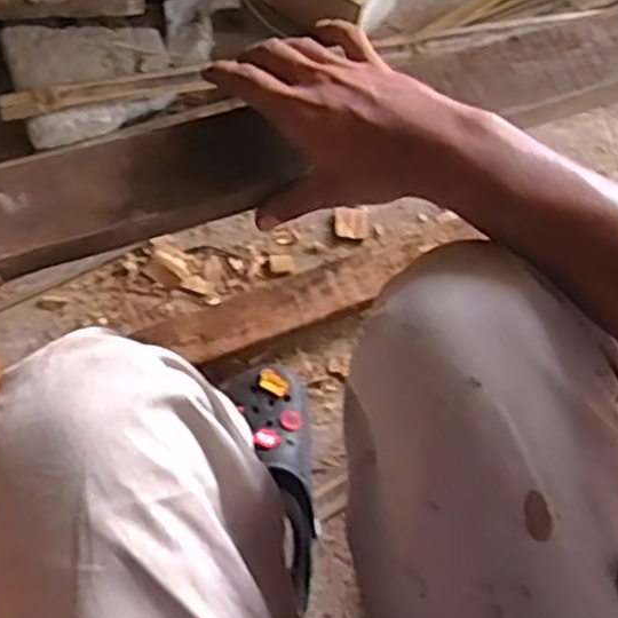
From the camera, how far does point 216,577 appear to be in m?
0.363

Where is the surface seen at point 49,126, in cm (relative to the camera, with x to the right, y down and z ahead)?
(-31.8, -22.4, 91.1)

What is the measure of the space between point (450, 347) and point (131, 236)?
198mm

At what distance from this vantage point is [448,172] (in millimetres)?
399

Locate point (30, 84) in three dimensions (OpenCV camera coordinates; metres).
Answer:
(-0.352, -0.284, 0.930)

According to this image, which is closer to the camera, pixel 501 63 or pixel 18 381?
pixel 18 381

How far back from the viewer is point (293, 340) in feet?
2.907

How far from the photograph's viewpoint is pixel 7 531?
0.341 meters

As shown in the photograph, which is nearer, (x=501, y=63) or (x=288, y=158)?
(x=288, y=158)

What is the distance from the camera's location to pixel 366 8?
0.985 metres

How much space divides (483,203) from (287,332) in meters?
0.497

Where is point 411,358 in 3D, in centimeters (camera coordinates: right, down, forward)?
(4.8, 2.1, 38.6)

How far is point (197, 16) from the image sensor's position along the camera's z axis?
105.8 cm

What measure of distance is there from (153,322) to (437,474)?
1.850ft

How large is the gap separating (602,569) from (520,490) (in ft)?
0.148

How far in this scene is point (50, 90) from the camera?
3.037 feet

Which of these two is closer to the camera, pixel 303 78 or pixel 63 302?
pixel 303 78

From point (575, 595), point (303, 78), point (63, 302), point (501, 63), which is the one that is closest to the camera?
point (575, 595)

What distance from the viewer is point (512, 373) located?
37.3cm

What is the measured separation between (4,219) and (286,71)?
186mm

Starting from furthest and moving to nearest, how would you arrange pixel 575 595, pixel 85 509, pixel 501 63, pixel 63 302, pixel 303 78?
pixel 63 302 > pixel 501 63 > pixel 303 78 > pixel 575 595 > pixel 85 509

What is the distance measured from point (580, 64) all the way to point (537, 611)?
0.342 meters

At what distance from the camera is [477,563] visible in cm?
38.0
